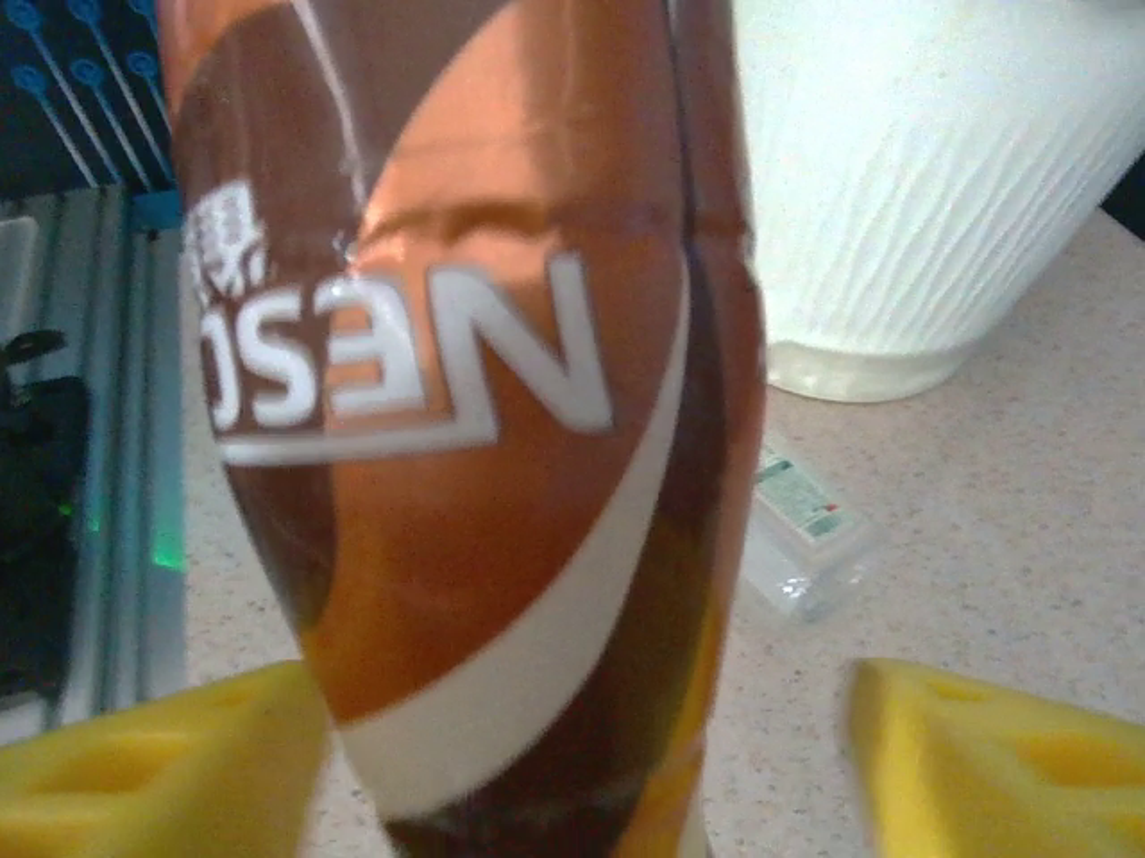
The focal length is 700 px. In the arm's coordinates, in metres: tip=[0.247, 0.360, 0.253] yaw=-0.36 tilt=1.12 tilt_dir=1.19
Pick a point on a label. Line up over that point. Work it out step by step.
Label: pixel (467, 395)
Where the gripper would land: (585, 696)
Offset right in the image ≈ -0.011 m
Offset up in the image ≈ 0.007 m
Image right, in the arm's axes = (cos(yaw), sin(yaw)) = (cos(-0.36), sin(-0.36)) = (0.936, -0.352)
Image up, in the arm's axes = (-sin(yaw), cos(yaw)) = (0.352, 0.936)
Move = offset right × image right + offset up × image up = -0.011 × (0.936, -0.352) + 0.007 × (0.352, 0.936) = (-0.008, 0.010) m
New position = tip + move = (0.247, 0.360) + (-0.008, 0.010) = (0.239, 0.370) m
Length of the move = √((-0.008)² + 0.010²) = 0.013 m
Lined up to begin with (within 0.02 m)? 0.013 < 0.02, so yes
